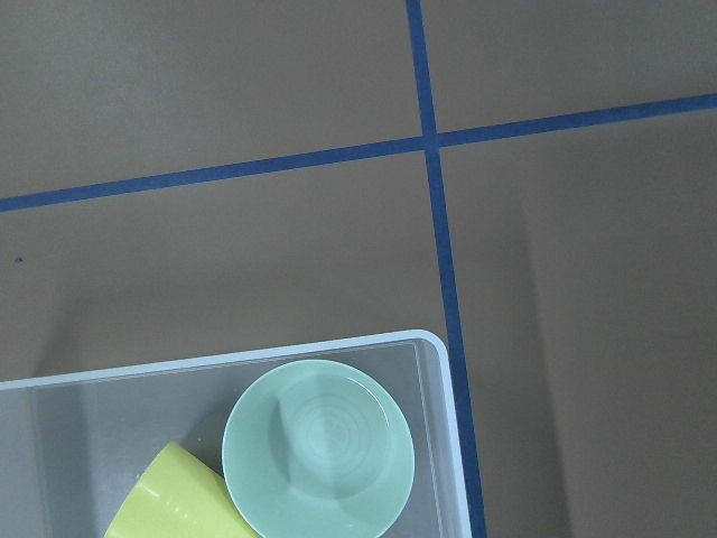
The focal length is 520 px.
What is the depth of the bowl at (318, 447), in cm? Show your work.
Actual size ~ 12.1 cm
Opposite edges: (221, 448), (412, 448)
Apparent size = 412 - 221 = 191 px
Depth = focal length * actual size / apparent size = 520 * 12.1 / 191 = 32.9 cm
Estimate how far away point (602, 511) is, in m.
0.343
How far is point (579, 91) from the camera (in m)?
0.353
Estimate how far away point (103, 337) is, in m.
0.383
